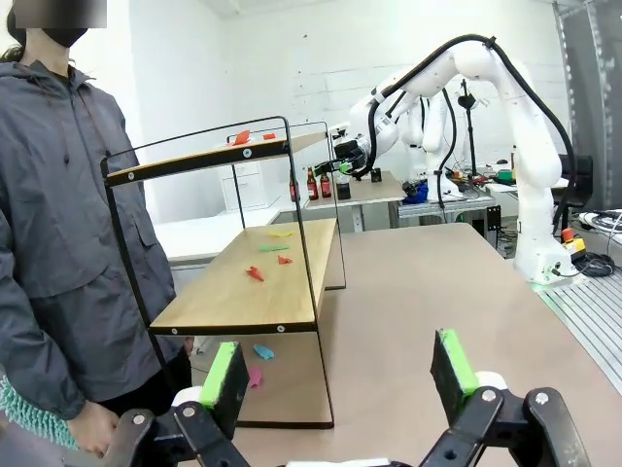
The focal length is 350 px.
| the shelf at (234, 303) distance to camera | 16.2 in. |
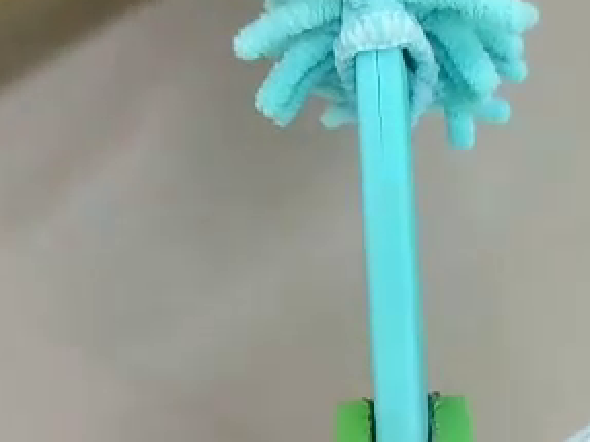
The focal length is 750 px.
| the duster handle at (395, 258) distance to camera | 5.1 in. |
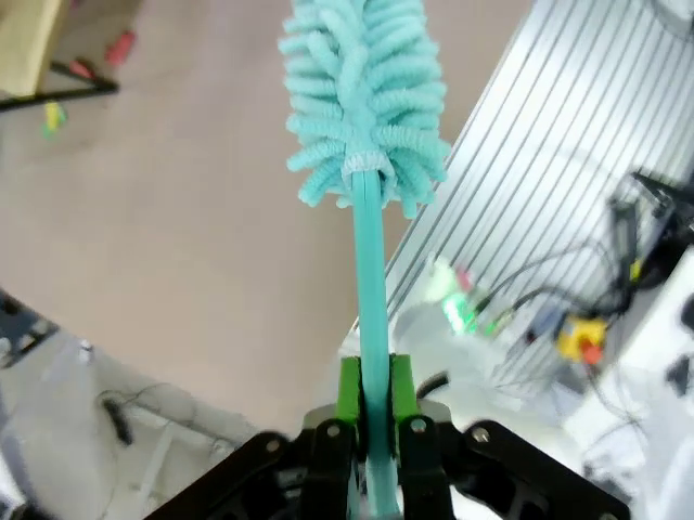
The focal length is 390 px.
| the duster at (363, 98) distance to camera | 5.2 in. |
